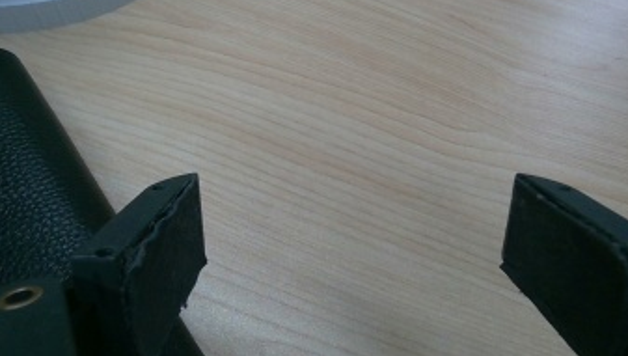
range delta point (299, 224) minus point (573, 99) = -5.7 centimeters
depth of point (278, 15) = 23.5 centimeters
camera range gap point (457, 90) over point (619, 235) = 14.4 centimeters
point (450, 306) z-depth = 14.3 centimeters
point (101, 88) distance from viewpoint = 19.0 centimeters
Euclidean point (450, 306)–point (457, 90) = 11.6 centimeters
